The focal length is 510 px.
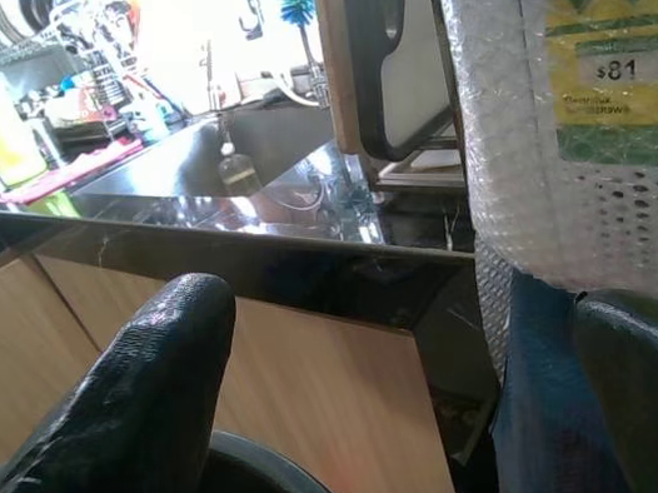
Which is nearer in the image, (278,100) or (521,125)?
(521,125)

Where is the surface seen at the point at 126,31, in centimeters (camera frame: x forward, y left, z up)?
(131.1, 50.6, 53.9)

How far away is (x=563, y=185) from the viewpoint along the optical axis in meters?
0.182

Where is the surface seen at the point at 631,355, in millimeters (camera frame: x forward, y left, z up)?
(78, -48, -18)

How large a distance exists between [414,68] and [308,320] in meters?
0.308

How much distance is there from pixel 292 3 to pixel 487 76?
729mm

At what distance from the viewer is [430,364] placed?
478mm

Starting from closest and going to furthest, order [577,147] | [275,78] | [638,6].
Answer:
[638,6], [577,147], [275,78]

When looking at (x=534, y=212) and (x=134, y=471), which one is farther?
(x=534, y=212)

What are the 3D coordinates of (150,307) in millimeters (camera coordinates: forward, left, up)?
(84, 29, -10)

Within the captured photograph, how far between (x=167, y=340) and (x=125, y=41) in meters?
1.433

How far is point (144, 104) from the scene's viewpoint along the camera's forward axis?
1297mm

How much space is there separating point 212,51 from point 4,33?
58.1cm

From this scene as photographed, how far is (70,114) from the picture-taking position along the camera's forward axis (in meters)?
1.406

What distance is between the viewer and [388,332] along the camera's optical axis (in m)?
0.491

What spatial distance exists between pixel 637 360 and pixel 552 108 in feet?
0.374

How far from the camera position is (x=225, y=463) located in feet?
0.607

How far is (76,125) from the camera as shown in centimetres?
139.8

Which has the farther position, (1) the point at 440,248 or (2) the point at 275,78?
(2) the point at 275,78

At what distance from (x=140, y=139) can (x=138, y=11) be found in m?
0.334

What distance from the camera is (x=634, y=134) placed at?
0.150 m

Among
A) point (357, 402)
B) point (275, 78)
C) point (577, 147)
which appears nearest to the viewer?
point (577, 147)

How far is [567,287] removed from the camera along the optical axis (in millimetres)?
218
